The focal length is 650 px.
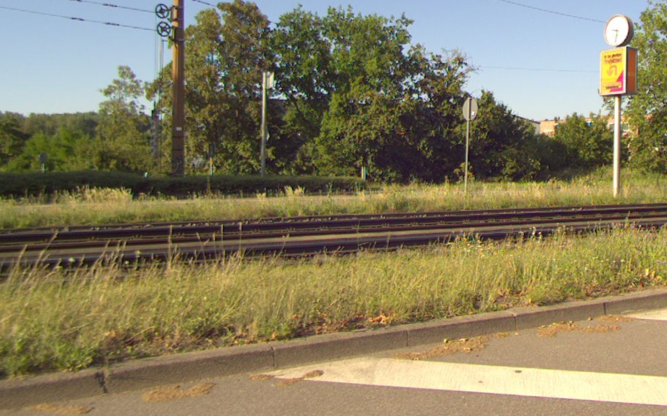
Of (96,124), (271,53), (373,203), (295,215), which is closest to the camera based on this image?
(295,215)

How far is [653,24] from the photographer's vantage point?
44.7 meters

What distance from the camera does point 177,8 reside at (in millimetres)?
26283

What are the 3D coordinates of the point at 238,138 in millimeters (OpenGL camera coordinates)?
(-6065, 4445, -43530)

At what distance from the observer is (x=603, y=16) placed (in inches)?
724

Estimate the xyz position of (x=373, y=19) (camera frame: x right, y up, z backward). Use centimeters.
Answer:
(282, 1294, -4566)

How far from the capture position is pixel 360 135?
40.1 m

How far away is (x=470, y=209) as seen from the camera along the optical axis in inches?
596

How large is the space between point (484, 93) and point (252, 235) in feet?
110

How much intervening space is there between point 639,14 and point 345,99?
76.3 feet

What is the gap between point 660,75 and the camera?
46571 mm

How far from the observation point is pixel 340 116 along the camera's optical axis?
41.6 metres

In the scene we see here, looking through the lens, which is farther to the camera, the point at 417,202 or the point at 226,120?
the point at 226,120

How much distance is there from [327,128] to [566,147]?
20.9m

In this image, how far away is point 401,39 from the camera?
44605 mm

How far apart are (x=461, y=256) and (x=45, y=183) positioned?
19794 millimetres

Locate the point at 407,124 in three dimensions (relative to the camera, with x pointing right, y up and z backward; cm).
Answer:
(494, 536, -4328)

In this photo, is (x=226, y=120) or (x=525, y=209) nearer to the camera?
(x=525, y=209)

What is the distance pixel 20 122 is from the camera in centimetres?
7133

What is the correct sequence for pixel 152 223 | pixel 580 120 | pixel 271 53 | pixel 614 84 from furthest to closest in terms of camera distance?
pixel 580 120
pixel 271 53
pixel 614 84
pixel 152 223

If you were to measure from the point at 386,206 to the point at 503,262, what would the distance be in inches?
342

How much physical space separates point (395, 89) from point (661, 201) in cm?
2603

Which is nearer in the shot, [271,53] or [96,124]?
[271,53]
